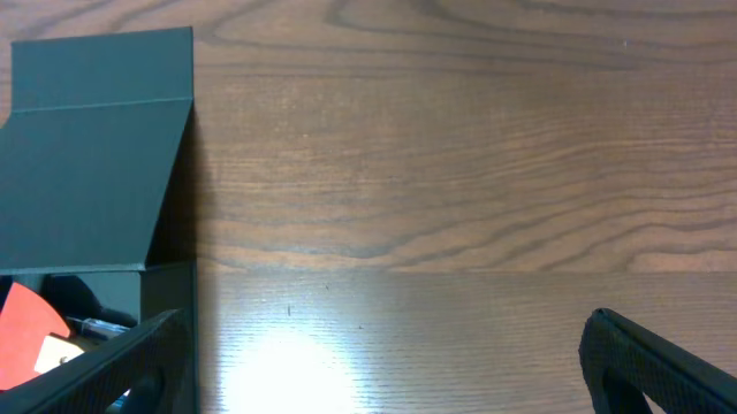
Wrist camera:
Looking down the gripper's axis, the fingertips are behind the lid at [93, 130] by 29.8 cm.
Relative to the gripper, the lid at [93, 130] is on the left.
